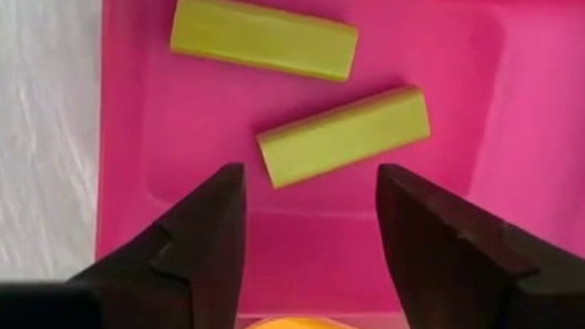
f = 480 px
Question: Are my fingertips within 8.6 cm of the pink bin at (553, 124)?
Answer: no

